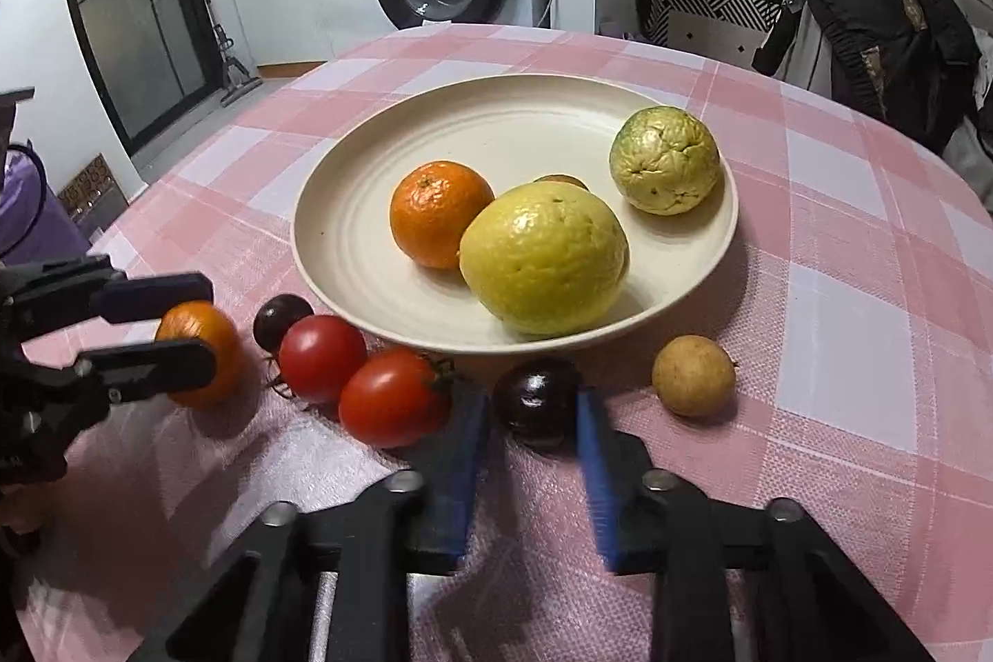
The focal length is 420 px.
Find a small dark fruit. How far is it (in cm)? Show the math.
Pixel: (537, 394)
Endpoints: (532, 448), (540, 360)
Size in pixels = √((540 − 532)² + (448 − 360)²) = 88 px
Physical size ≈ 2.6 cm
Distance = focal length × physical size ÷ size in pixels = 420 × 2.6 ÷ 88 = 12.4 cm
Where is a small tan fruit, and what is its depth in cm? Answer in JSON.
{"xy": [692, 375], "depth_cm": 11.4}
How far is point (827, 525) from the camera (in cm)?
9.7
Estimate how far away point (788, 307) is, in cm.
15.2
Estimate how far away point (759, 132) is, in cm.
24.2
